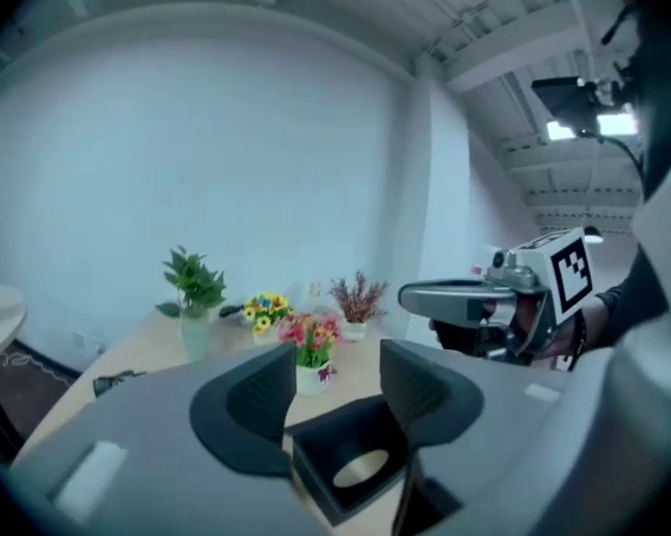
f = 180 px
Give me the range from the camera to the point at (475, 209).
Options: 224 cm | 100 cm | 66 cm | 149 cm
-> 149 cm
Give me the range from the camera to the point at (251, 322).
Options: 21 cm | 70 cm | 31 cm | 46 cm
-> 70 cm
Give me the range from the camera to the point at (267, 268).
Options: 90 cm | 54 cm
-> 90 cm
